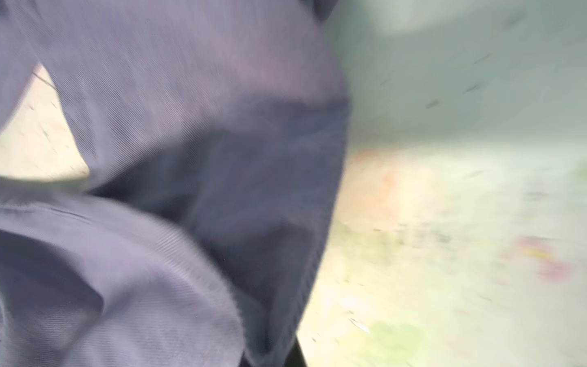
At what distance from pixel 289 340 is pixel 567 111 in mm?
170

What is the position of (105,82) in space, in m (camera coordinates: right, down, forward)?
(-0.114, -0.057, 0.154)

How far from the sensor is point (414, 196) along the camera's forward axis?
17.1 centimetres

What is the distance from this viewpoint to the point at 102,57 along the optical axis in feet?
0.494

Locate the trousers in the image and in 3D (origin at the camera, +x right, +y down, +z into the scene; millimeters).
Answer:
(166,90), at (-71, -48, 144)

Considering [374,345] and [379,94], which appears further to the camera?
[374,345]

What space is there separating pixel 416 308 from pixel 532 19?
0.159 meters

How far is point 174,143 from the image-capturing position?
0.152m

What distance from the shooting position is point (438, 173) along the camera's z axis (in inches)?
6.54

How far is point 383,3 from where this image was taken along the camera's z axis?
0.156m

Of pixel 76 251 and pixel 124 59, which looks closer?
pixel 124 59

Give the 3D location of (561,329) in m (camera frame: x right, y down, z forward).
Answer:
(0.145, 0.074, 0.167)

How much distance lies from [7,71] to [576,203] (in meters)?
0.377

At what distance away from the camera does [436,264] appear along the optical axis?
0.574ft

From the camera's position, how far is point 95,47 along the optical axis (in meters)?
0.150

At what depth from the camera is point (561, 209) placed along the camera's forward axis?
158mm

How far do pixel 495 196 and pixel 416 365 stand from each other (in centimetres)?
11.0
